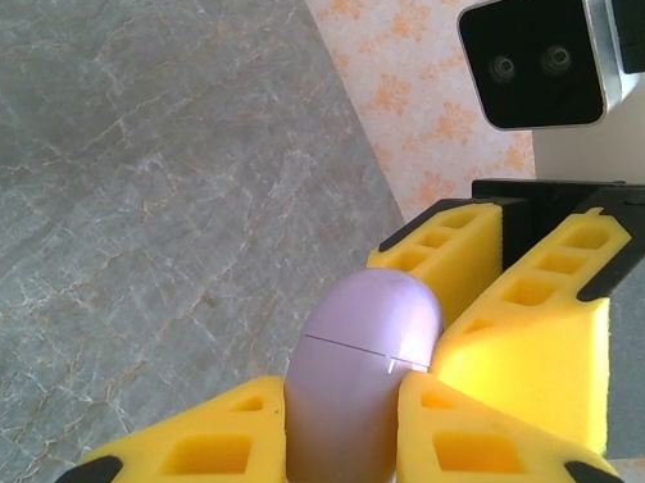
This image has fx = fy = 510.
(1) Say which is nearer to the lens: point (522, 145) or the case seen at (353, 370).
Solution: The case seen at (353, 370).
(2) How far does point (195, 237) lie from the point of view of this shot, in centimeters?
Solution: Around 34.9 cm.
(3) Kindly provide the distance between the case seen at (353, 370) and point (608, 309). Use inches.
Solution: Around 2.1 in.
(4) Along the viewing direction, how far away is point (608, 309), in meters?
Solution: Around 0.098 m.
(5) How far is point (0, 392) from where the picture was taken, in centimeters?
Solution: Around 22.8 cm.
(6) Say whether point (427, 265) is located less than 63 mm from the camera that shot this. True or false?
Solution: False.
